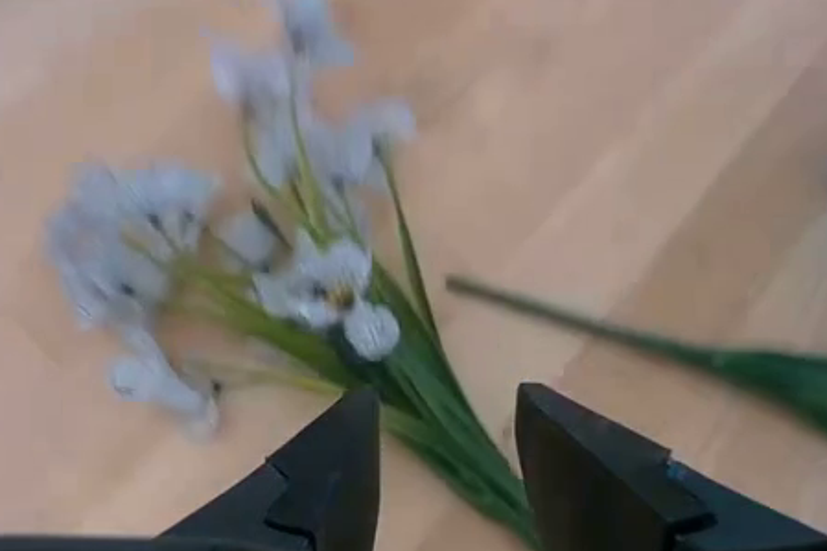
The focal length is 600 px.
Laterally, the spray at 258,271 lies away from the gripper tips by six centimetres left.
